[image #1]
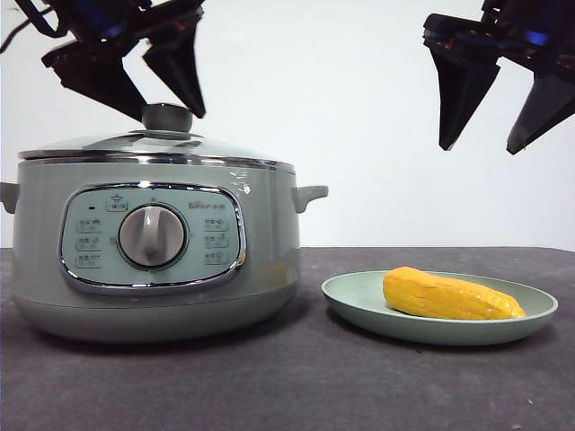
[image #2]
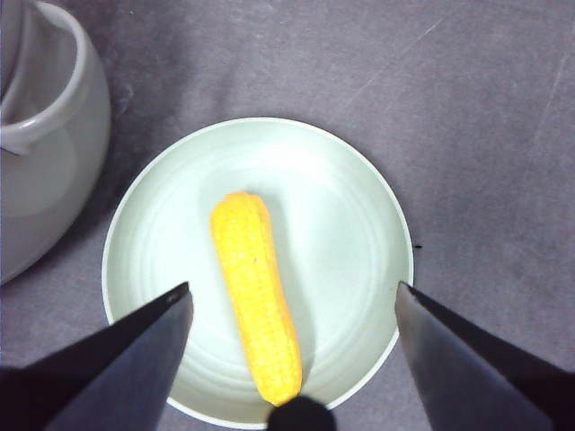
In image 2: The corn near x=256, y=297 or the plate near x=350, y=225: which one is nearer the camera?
The corn.

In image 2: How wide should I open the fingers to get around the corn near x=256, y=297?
0.033 metres.

